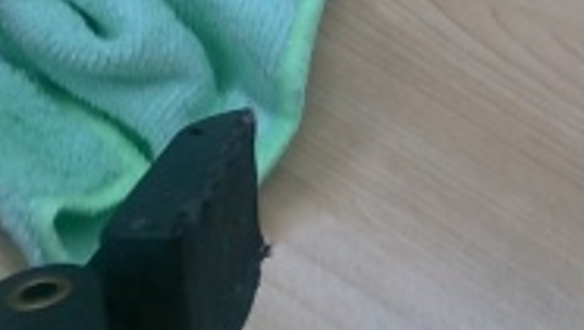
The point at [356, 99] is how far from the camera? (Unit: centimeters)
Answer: 19.9cm
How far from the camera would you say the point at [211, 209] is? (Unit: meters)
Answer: 0.080m
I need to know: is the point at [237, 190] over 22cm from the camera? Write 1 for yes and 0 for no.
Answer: 0
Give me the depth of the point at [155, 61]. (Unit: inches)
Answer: 6.8in
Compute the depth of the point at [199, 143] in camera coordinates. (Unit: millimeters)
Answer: 92mm
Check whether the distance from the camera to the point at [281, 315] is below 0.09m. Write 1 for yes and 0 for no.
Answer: 0
